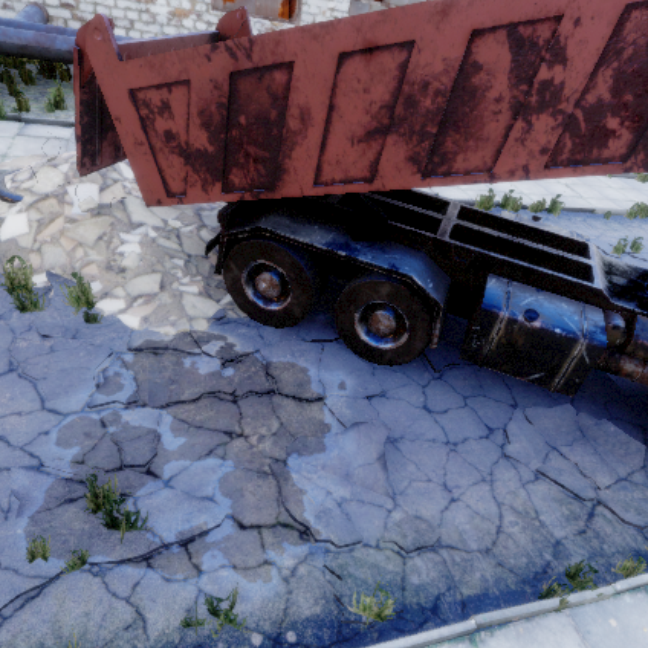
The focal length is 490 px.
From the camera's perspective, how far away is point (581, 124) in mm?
4267

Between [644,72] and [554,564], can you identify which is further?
[554,564]

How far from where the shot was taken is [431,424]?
229 inches

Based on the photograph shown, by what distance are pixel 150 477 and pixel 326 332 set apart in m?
3.13

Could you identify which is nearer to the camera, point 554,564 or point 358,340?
point 554,564

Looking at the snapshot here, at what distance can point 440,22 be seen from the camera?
427 centimetres

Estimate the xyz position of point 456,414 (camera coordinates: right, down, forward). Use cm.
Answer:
(168, 117, 601)

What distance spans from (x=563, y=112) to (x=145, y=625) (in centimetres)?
535

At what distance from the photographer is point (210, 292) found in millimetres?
7206

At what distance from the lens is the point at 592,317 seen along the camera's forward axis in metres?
5.47

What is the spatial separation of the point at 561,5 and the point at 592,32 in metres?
0.31

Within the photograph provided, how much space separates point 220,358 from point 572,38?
15.3 ft

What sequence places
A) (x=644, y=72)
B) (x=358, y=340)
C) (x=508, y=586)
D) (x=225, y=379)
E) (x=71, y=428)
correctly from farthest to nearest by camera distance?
(x=358, y=340) > (x=225, y=379) > (x=71, y=428) > (x=508, y=586) > (x=644, y=72)

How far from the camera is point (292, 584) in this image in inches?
157

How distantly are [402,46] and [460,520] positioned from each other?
444 centimetres

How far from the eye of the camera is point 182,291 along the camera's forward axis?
22.9 feet

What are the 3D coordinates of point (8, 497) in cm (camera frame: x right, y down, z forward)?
(-278, 156, 433)

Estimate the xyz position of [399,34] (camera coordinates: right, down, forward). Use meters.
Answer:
(0.66, -2.42, 4.42)

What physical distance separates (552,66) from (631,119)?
2.60 ft

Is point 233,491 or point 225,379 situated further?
point 225,379

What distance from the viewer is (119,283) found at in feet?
22.8

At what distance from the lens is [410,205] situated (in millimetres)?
6741

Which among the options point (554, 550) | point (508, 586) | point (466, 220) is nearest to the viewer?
point (508, 586)
